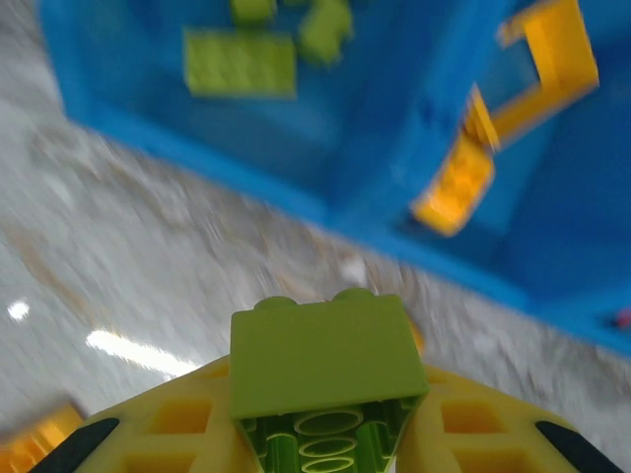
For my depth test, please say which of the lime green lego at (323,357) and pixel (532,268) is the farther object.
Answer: Pixel (532,268)
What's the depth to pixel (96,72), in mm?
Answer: Approximately 165 millimeters
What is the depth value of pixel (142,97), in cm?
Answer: Approximately 23.6 centimeters
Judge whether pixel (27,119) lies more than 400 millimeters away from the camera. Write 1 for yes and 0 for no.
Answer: 0
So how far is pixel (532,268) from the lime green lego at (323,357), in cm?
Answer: Approximately 25.2 centimeters
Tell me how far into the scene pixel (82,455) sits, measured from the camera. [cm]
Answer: Approximately 5.4 centimeters
